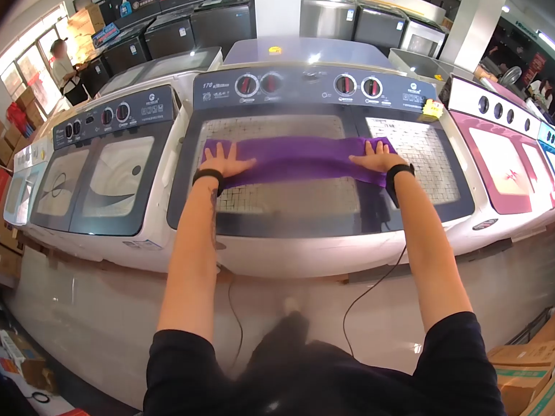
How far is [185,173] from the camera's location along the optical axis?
549mm

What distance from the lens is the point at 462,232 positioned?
56.8cm

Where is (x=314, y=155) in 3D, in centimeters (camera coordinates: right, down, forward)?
(9.2, -13.2, 53.8)

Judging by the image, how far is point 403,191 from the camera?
0.35 m

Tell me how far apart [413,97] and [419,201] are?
536mm

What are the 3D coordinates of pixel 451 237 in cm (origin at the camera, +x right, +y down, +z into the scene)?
(60.6, 10.8, 59.5)

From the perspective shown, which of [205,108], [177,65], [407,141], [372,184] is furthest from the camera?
[177,65]

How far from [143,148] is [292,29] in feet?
5.96

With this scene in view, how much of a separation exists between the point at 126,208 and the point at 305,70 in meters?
0.68

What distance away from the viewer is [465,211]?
0.49 meters

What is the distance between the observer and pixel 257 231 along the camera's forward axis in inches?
22.57

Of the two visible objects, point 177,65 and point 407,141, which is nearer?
point 407,141

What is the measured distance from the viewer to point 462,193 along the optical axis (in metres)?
0.50

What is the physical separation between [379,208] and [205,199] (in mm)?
403

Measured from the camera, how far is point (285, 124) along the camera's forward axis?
60.4cm

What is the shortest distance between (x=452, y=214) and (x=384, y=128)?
335 mm

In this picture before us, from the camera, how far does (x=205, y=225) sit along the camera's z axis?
0.32 metres

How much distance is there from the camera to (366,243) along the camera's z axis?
2.495 ft

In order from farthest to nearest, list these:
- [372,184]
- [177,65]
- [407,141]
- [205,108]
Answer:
[177,65] > [205,108] > [407,141] > [372,184]

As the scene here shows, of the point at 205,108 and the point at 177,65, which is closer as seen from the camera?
the point at 205,108

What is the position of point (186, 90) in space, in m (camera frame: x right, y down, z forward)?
(-0.396, -0.497, 0.797)

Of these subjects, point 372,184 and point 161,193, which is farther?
point 161,193

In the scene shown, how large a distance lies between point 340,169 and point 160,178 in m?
0.51
